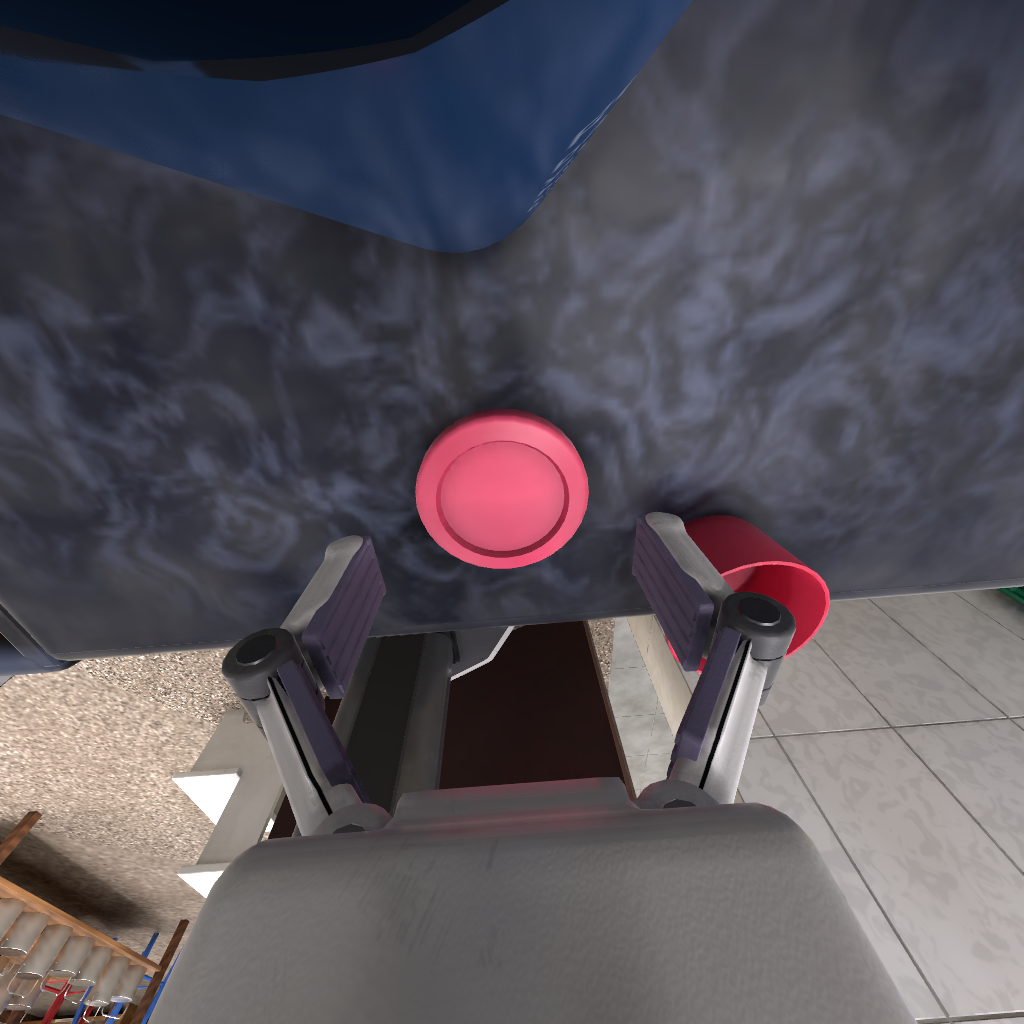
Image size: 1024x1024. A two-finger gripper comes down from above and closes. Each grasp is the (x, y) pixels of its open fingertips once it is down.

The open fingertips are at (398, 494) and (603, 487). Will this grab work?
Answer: Yes

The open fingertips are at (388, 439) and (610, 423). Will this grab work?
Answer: No

